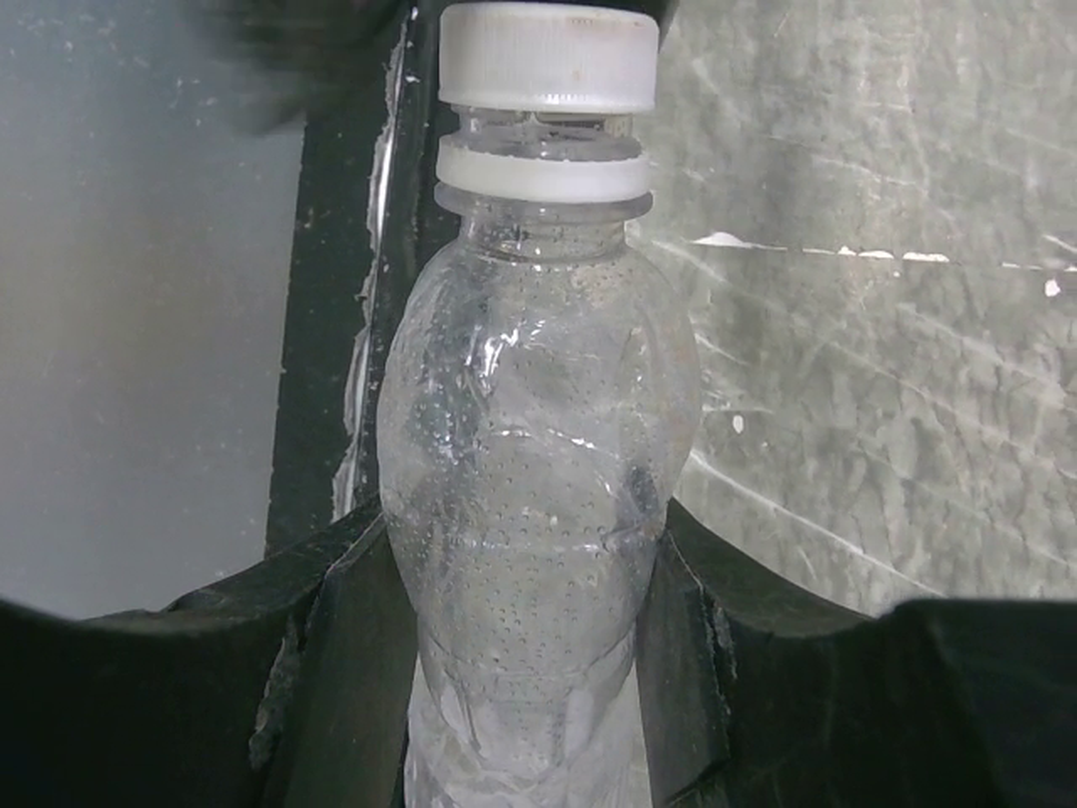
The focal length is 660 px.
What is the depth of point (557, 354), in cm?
9.1
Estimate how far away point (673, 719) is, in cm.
8.6
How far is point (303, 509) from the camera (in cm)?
37.3
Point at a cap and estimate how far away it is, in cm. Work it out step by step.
Location: (529, 58)
Endpoints: (439, 52), (656, 63)
Size in pixels = √((656 − 439)² + (63 − 52)²) = 217 px
Physical size ≈ 2.8 cm
Depth = focal length × physical size ÷ size in pixels = 660 × 2.8 ÷ 217 = 8.5 cm
